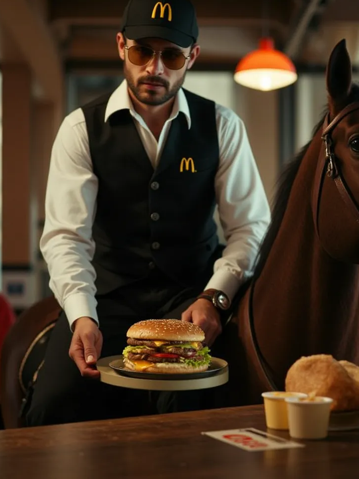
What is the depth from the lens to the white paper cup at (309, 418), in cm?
128.3
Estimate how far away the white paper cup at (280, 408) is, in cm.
135.1
